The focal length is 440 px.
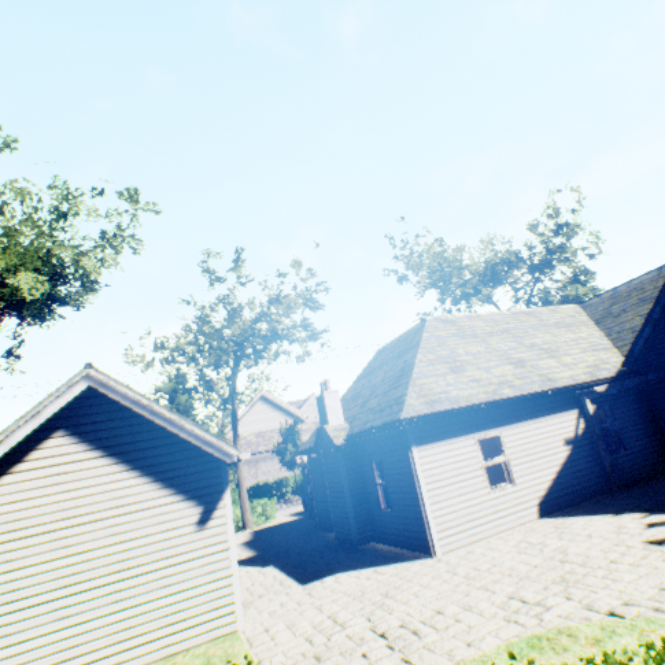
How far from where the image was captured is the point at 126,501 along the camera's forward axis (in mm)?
9789

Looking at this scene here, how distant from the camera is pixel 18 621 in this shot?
8773 millimetres

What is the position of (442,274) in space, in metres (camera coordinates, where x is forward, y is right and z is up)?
(43.78, 11.39, 5.94)

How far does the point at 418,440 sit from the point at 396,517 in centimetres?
272

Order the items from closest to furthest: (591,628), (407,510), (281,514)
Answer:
1. (591,628)
2. (407,510)
3. (281,514)

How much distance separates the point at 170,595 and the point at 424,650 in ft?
17.7

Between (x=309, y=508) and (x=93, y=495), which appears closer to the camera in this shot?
(x=93, y=495)

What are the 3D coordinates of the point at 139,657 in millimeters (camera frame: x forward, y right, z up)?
(9126, -3557, -6048)

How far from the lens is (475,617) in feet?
24.2

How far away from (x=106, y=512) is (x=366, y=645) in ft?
18.8

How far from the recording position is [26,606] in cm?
886

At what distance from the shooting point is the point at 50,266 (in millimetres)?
24310

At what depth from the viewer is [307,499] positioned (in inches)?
977

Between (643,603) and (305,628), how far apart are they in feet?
19.0

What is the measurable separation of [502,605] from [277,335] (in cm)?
2408

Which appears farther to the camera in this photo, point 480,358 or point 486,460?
point 480,358

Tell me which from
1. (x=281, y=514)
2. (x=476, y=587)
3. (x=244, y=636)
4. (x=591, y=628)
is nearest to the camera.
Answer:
(x=591, y=628)

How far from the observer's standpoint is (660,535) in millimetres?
8872

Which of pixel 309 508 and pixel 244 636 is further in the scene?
pixel 309 508

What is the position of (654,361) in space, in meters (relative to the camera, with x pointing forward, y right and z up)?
(15.08, 11.67, -1.04)

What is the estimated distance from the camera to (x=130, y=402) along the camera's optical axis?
9.88 meters

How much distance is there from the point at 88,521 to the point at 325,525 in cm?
1202

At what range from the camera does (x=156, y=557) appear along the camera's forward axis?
31.7ft
